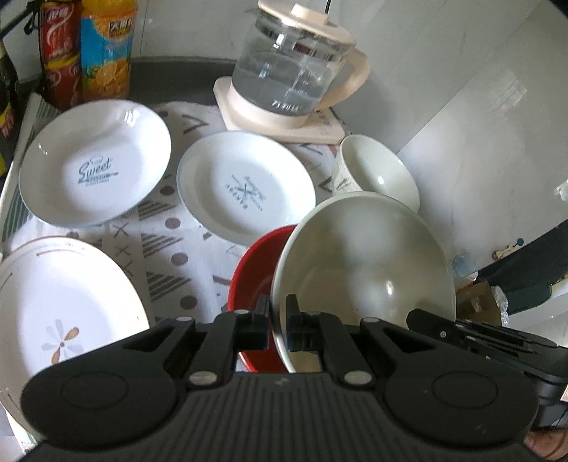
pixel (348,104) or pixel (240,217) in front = Pixel (240,217).
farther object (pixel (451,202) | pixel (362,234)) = Pixel (451,202).
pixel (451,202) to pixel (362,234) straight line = 868 mm.
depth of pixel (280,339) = 131 mm.
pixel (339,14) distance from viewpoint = 360 mm.
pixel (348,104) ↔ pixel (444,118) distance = 452 mm.
